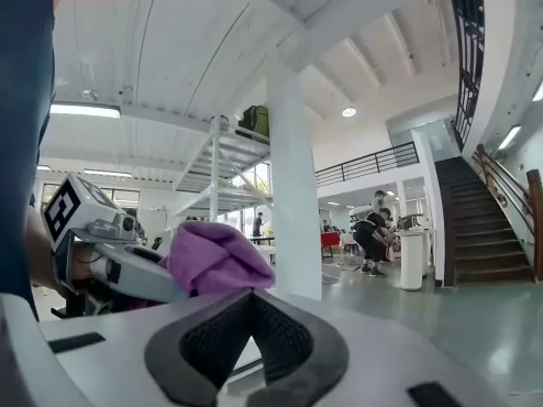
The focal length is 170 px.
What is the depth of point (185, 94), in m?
1.79
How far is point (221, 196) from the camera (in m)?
1.32
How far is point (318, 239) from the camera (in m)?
1.10
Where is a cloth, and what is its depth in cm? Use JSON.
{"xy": [210, 257], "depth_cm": 14.0}
